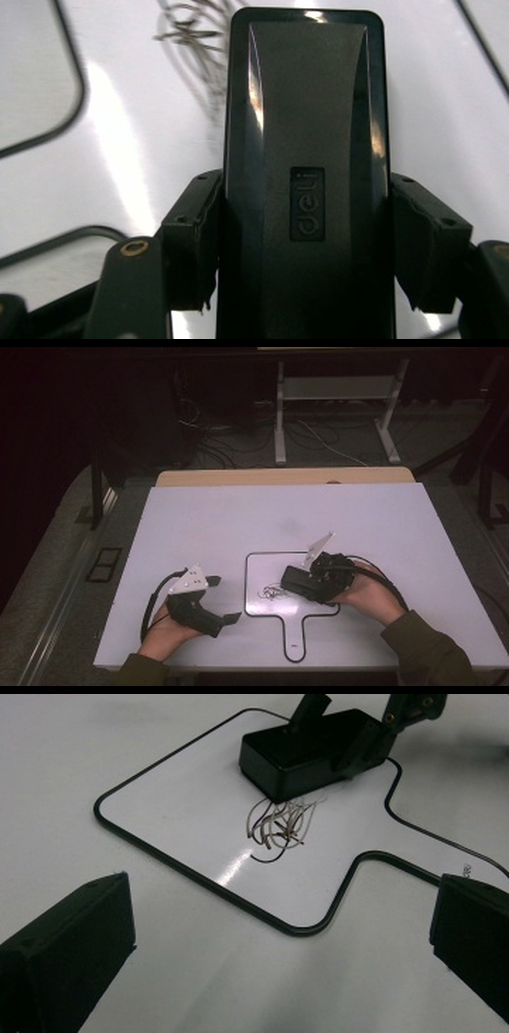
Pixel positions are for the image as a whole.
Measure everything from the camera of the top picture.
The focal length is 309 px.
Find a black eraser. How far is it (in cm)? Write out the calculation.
Position in the image: (303, 175)
Endpoints: (225, 172), (388, 172)
Size in pixels = 388 - 225 = 163 px
True size ~ 4.3 cm
Distance = focal length * true size / size in pixels = 309 * 4.3 / 163 = 8.2 cm
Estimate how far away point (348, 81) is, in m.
0.08
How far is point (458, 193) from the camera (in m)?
0.12
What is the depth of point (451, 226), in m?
0.06
